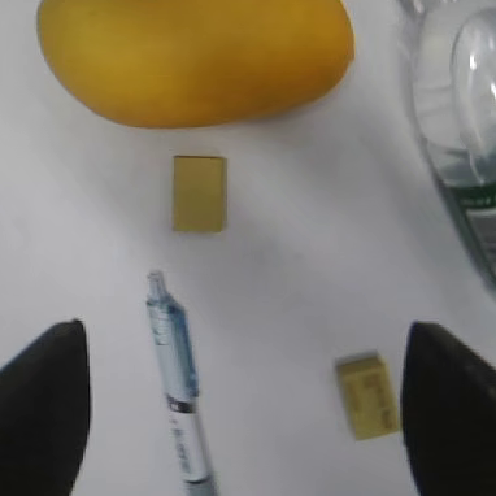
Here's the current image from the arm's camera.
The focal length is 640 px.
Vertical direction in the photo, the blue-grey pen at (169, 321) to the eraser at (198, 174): up.
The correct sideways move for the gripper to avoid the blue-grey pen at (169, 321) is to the right.
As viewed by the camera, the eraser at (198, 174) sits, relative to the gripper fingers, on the left.
